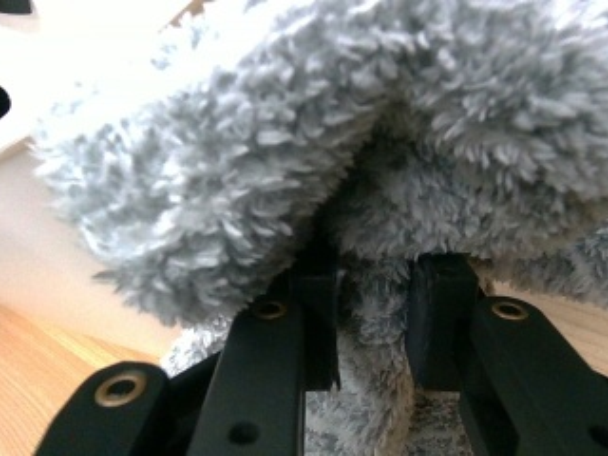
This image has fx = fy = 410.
Checking the surface at [35, 325] against the surface at [559, 213], the farther from the camera turns out to be the surface at [35, 325].
Measured in 3D, the distance from the surface at [154, 177] to the surface at [559, 213] is 7.1 cm.
The 3D distance between the surface at [35, 325] and the surface at [582, 388] comes to 33.4 cm.
